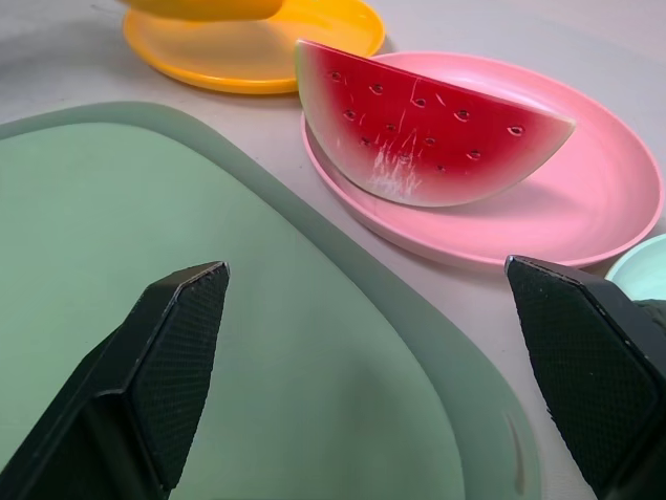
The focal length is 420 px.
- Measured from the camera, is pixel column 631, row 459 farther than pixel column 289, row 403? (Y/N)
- N
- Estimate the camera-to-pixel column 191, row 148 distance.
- approximately 242 mm
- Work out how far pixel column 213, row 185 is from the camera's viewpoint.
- approximately 222 mm
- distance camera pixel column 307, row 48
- approximately 200 mm
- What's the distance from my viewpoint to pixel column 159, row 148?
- approximately 237 mm
